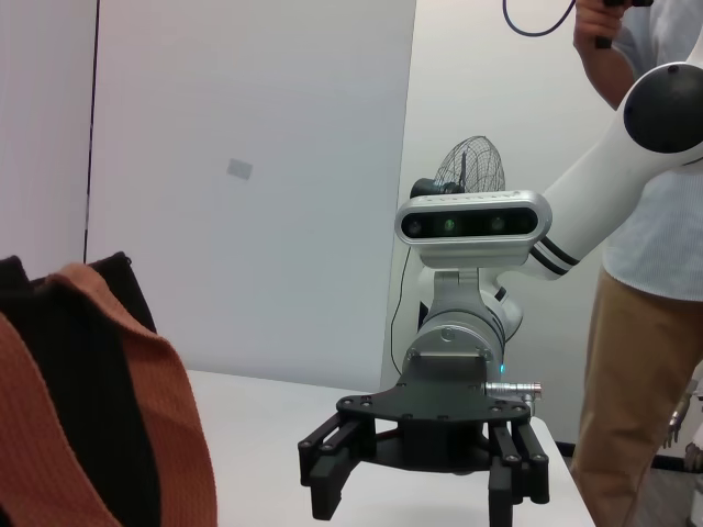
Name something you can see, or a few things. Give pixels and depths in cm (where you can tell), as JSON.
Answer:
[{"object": "small fan", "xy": [471, 167], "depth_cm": 239.7}, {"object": "person", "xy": [648, 286]}]

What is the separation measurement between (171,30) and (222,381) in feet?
1.442

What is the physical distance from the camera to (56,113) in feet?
2.591

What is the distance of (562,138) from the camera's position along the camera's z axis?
2.343 m

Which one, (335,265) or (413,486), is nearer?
(413,486)

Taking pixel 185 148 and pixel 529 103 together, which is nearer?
pixel 185 148

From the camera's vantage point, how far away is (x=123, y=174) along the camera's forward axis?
855 mm

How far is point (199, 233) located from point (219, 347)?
151mm

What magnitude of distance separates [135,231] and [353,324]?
30.4 centimetres

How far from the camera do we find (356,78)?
80.7 centimetres

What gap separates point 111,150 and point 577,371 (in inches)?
79.26

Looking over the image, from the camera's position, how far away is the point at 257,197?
840 millimetres

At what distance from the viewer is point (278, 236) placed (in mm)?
844

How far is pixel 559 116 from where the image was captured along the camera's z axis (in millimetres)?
2335

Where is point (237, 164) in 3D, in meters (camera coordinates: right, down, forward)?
(-0.133, -0.128, 0.837)

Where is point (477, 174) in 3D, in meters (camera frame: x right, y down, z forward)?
(0.476, -0.331, 2.396)

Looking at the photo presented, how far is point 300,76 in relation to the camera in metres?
0.814

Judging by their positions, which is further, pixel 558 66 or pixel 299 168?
pixel 558 66
